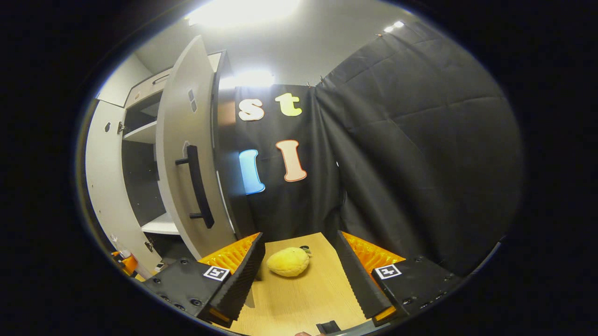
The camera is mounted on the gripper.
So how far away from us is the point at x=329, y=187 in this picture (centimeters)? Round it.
104 centimeters
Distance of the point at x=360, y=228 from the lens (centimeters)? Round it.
85 centimeters
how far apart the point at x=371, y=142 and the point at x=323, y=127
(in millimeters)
494 millimeters
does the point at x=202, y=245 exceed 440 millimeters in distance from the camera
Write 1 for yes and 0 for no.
0
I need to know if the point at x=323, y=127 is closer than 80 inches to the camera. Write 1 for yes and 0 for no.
1
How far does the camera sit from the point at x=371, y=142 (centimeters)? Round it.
73 centimeters
